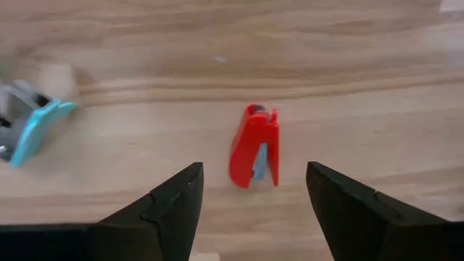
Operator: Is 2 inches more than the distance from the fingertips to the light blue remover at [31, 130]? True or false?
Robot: false
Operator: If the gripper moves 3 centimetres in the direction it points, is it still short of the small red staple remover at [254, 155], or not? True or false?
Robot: false
